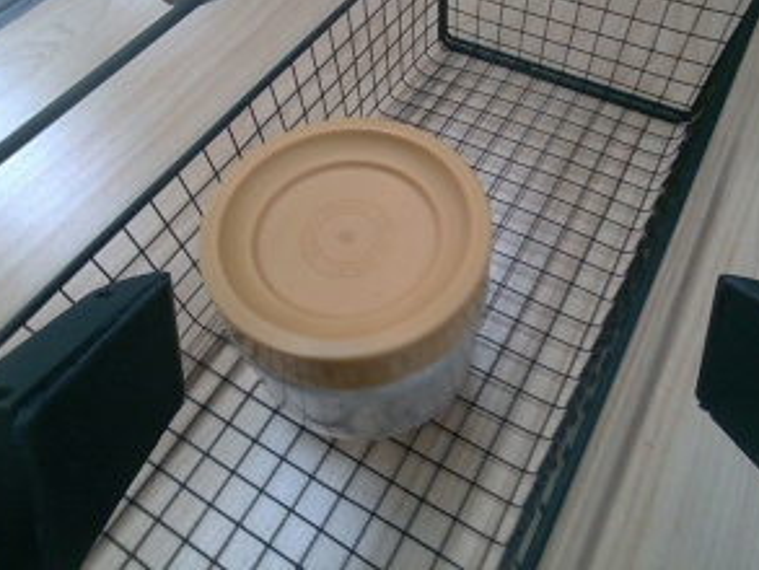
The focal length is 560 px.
Prompt: Scanning this image left to right, as in English, would you reach the basket at 558,58 after or before the centre?
Response: After.

Prompt: Suppose someone pokes the basket at 558,58 so it slides left in the picture; does it go toward the centre or away from the centre of the frame?
Response: Toward the centre.

